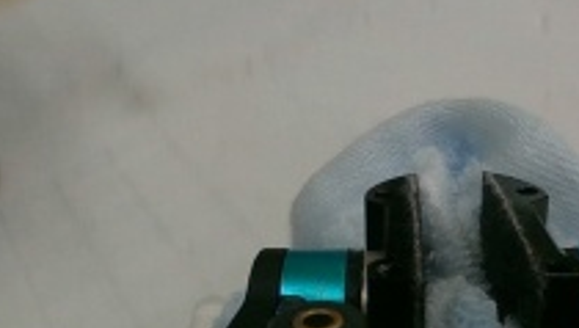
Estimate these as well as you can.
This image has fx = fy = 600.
Question: The spot at pixel (122, 191) or the spot at pixel (516, 205): which one is farther away from the camera?
Answer: spot at pixel (122, 191)

Question: The spot at pixel (508, 53) or the spot at pixel (78, 42): which one is farther away from the camera?
Answer: spot at pixel (78, 42)

Question: How far apart are the spot at pixel (183, 75) and the spot at pixel (514, 1) in real space, point to point? Use m.
Answer: 0.169

